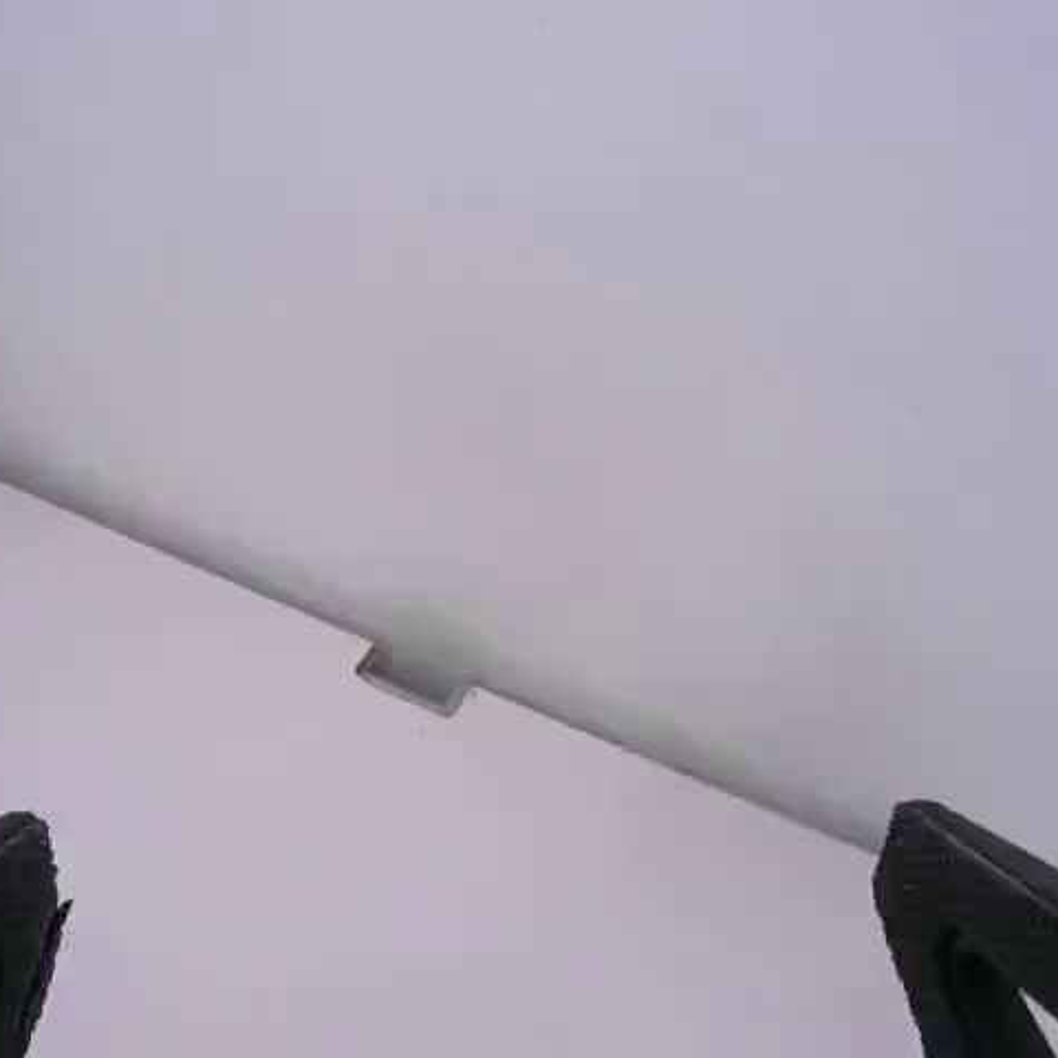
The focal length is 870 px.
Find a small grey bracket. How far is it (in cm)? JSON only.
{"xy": [415, 682], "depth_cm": 52.4}
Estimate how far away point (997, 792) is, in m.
0.439
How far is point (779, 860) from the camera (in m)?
0.454
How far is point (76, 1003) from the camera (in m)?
0.346
